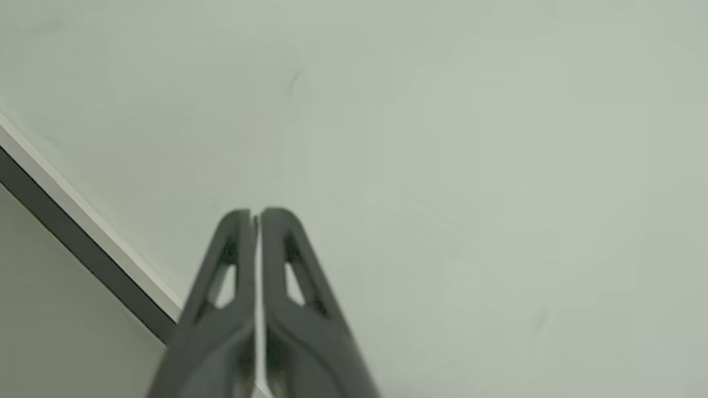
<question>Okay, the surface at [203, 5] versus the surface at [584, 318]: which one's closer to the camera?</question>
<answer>surface at [203, 5]</answer>
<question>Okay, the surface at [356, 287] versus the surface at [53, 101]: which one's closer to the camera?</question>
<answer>surface at [53, 101]</answer>
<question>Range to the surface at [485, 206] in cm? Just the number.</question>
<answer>71.0</answer>
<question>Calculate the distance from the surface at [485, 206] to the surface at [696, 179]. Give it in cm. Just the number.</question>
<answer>21.5</answer>
